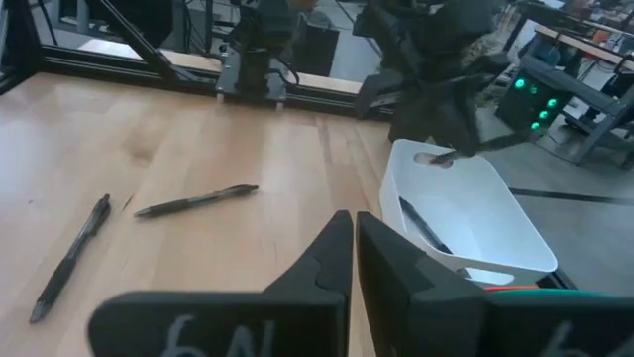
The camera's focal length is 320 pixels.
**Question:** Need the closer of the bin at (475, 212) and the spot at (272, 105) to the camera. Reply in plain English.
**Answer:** The bin at (475, 212) and the spot at (272, 105) differ in depth, and the closer of them is the bin at (475, 212).

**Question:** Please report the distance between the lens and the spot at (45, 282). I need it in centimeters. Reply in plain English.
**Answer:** From where the picture was taken, the spot at (45, 282) is about 26.3 centimeters away.

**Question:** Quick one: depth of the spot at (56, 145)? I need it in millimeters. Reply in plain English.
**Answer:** The spot at (56, 145) appears at a camera distance of 392 millimeters.

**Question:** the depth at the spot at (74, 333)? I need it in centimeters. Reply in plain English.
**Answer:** The spot at (74, 333) is at a depth of 23.9 centimeters.

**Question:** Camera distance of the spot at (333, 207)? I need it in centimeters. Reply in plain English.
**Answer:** Measured from the camera, the spot at (333, 207) is 41.2 centimeters away.

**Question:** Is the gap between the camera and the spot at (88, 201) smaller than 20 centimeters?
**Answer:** No.

